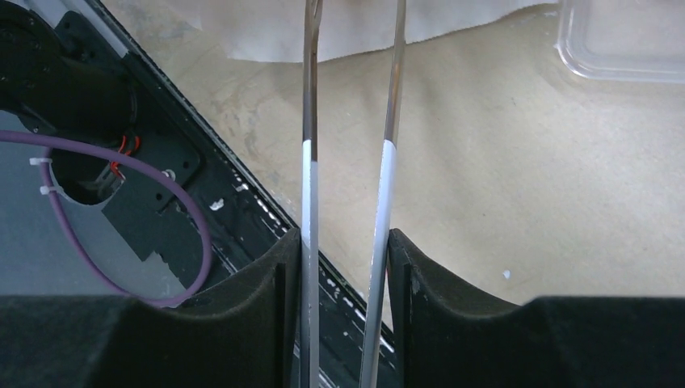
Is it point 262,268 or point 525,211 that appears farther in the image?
point 525,211

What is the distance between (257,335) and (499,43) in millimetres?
256

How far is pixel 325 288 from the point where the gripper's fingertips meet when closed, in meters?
0.149

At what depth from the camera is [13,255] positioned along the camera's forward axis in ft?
1.183

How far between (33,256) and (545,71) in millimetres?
499

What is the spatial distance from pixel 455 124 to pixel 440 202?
0.193 ft

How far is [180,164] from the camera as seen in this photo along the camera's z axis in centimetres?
30.2

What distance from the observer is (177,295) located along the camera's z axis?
31.4 centimetres

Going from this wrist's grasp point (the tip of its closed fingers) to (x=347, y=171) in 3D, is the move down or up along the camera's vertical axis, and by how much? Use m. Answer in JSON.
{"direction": "up", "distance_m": 0.037}

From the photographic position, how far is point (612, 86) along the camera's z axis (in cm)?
23.1

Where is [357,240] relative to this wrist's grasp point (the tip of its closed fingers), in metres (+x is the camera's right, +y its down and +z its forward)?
(0.008, 0.018, 0.131)

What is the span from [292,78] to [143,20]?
15.9cm

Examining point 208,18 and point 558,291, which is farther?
point 208,18

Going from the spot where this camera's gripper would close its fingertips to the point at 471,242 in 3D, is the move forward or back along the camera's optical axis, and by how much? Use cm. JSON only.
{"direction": "forward", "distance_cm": 11.0}

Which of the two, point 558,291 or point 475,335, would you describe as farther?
point 558,291

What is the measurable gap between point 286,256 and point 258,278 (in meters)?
0.019

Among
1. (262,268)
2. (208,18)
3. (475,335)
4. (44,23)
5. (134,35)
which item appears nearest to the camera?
(475,335)

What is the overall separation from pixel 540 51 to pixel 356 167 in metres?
0.153

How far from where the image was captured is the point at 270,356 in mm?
82

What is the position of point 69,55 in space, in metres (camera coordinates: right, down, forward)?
(-0.261, -0.134, 0.321)

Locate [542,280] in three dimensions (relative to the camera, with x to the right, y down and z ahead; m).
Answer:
(0.139, 0.058, 0.249)

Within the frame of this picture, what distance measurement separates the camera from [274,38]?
0.937 feet

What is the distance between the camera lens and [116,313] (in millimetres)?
34

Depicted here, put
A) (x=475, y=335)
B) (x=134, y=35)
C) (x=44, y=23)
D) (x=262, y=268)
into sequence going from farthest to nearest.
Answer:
(x=134, y=35) > (x=44, y=23) > (x=262, y=268) > (x=475, y=335)

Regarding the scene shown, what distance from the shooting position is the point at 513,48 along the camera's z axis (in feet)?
0.801

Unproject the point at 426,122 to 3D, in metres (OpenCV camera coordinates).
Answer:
(0.058, -0.057, 0.262)

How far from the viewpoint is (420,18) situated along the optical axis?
258 millimetres
